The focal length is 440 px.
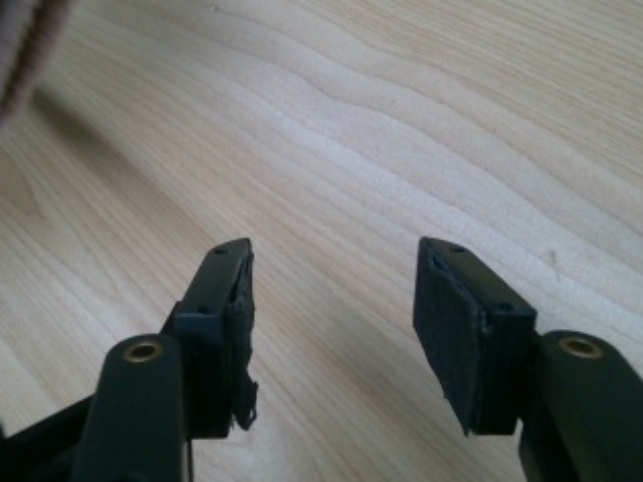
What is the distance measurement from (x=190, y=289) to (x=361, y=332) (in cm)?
7.6

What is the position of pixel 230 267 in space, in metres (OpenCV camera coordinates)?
(-0.018, 0.005, 0.086)

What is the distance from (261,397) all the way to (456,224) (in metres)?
0.084

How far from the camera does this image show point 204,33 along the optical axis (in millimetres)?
186

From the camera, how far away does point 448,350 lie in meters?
0.083

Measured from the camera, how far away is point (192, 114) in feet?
0.568

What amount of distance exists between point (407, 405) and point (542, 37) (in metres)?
0.141

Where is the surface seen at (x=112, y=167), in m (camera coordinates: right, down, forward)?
(-0.082, -0.029, 0.169)

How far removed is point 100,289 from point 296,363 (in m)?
0.075

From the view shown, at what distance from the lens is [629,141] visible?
152 mm

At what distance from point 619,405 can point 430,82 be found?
0.445 ft

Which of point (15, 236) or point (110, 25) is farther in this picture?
point (110, 25)

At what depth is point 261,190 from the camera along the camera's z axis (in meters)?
0.160

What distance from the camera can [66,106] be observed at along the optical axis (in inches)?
7.14

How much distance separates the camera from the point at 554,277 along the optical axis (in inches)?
5.51

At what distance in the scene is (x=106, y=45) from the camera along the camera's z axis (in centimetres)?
19.0

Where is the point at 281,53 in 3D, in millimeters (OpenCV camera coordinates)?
(-16, -76, 178)

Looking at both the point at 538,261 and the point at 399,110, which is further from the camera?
the point at 399,110

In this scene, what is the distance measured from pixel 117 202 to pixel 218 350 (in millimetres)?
117

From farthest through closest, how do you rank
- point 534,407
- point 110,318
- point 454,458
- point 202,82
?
1. point 202,82
2. point 110,318
3. point 454,458
4. point 534,407

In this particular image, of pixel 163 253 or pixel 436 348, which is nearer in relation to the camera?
pixel 436 348

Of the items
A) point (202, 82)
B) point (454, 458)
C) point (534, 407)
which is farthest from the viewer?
point (202, 82)

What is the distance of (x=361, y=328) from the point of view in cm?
14.1
